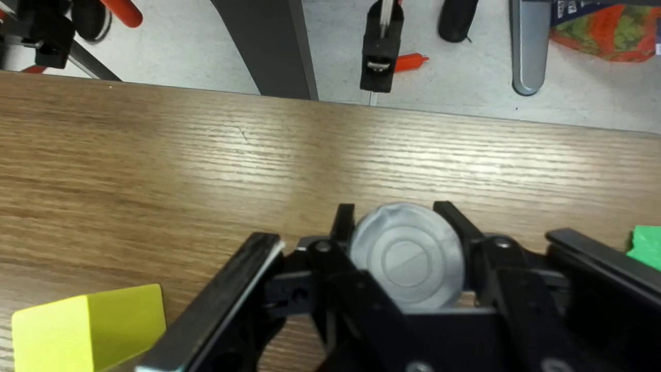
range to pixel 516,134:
0.22m.
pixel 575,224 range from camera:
0.20m.
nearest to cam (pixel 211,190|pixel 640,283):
Pixel 640,283.
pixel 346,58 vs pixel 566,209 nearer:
Pixel 566,209.
